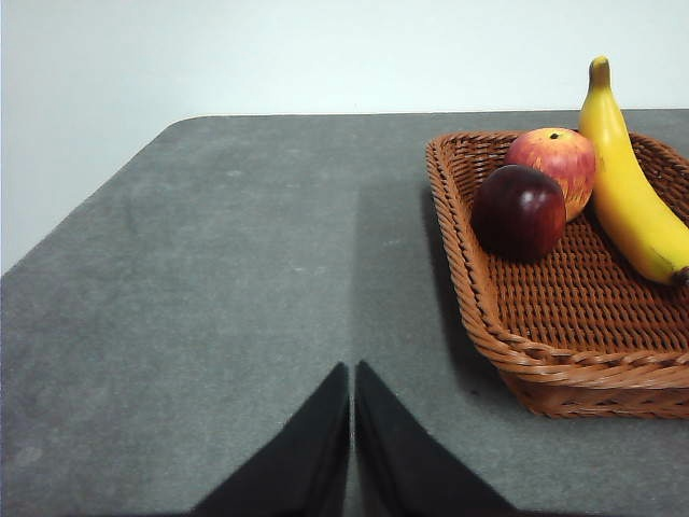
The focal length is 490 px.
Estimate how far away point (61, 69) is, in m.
0.662
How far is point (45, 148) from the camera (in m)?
0.720
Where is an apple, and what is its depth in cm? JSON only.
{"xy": [554, 161], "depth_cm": 35.1}
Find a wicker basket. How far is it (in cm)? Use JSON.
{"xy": [506, 345], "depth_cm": 20.9}
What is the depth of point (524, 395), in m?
0.244
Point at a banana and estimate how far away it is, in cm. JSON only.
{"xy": [624, 182], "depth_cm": 35.8}
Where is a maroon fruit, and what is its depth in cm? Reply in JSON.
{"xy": [519, 213], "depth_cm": 32.2}
